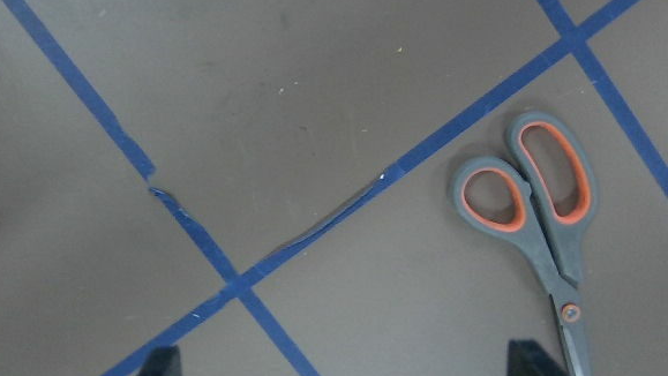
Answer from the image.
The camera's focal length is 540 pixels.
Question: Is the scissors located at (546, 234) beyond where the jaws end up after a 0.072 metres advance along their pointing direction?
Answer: Yes

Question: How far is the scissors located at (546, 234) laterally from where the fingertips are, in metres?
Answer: Roughly 0.129 metres right for the scissors located at (546, 234).

